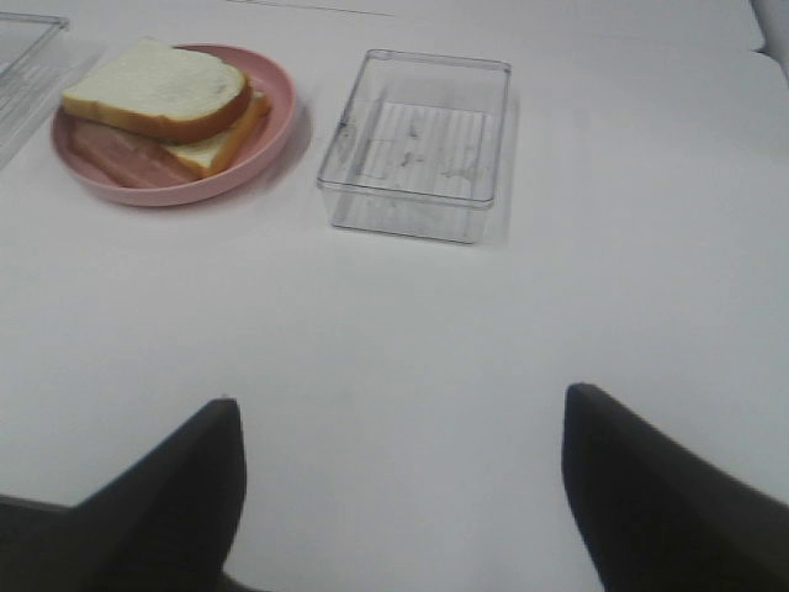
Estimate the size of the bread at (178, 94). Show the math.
True size ≈ 12.8 cm
Opposite edges: (92, 72), (243, 112)
Size in the image = √((243 - 92)² + (112 - 72)²) = 156 px
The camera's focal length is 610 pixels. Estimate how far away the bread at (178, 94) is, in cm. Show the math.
Distance = focal length × true size / size in the image = 610 × 12.8 / 156 = 50.1 cm
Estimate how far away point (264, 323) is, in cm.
42.4
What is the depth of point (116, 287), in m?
0.44
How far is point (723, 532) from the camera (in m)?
0.07
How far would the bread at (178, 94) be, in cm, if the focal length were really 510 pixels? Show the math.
Distance = focal length × true size / size in the image = 510 × 12.8 / 156 = 41.8 cm
